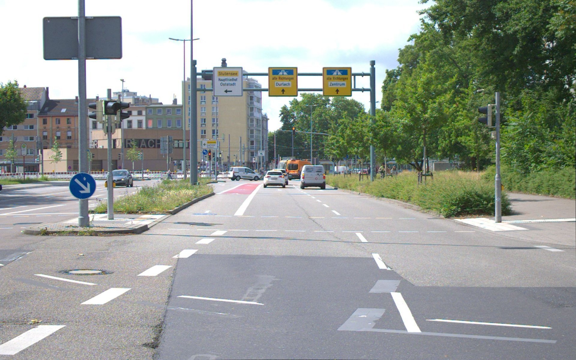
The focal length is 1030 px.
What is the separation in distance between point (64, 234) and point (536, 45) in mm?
35914

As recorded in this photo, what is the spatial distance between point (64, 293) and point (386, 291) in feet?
12.4

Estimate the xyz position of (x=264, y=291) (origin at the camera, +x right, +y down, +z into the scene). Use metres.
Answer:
(-0.25, 1.34, 12.03)

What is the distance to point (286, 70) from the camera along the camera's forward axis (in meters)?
61.2

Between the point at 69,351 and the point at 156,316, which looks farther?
the point at 156,316

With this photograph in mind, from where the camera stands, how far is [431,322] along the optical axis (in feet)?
32.4

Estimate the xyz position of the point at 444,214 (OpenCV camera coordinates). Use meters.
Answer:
(4.90, 1.16, 31.75)

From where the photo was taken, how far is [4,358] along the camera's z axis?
785cm

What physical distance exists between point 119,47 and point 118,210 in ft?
18.7

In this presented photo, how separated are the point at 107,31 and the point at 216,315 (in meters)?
14.1

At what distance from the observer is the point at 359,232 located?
23366mm

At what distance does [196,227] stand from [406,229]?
5.01 meters

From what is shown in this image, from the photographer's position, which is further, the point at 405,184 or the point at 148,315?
the point at 405,184

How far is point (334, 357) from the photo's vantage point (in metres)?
8.06

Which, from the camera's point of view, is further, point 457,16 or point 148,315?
point 457,16

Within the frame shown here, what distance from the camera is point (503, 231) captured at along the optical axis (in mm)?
23966

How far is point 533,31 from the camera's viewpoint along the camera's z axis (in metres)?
45.8

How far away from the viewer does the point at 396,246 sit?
19689 millimetres

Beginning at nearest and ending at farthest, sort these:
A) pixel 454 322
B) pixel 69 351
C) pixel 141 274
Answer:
pixel 69 351 → pixel 454 322 → pixel 141 274

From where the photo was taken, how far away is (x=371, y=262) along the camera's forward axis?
52.7 ft

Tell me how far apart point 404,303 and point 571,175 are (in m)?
31.9

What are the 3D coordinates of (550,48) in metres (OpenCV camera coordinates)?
(13.00, -6.26, 50.50)

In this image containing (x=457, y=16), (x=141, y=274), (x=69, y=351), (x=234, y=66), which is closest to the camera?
(x=69, y=351)
